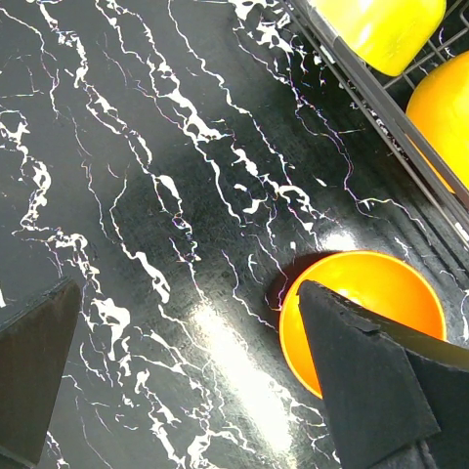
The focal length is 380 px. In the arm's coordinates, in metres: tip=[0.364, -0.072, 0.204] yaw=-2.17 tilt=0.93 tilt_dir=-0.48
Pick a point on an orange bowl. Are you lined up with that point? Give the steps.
Orange bowl: pixel (372, 278)
Spot straight below the gripper: (223, 272)
Error right in the picture ~ 0.118 m
Error up in the picture ~ -0.003 m
Picture right, in the arm's axes = (cos(yaw), sin(yaw)) = (cos(-2.17), sin(-2.17)) = (-0.564, -0.826)
Picture up, in the arm's axes = (-sin(yaw), cos(yaw)) = (0.826, -0.564)
Move = error right * picture right + error up * picture up = 0.118 * (-0.564, -0.826) + (-0.003) * (0.826, -0.564) = (-0.069, -0.096) m
New position = tip + move = (0.364, -0.072) + (-0.069, -0.096) = (0.295, -0.168) m
Distance to move = sqrt((-0.069)**2 + (-0.096)**2) = 0.118 m
Lined up (within 0.02 m)? 0.118 >= 0.02, so no
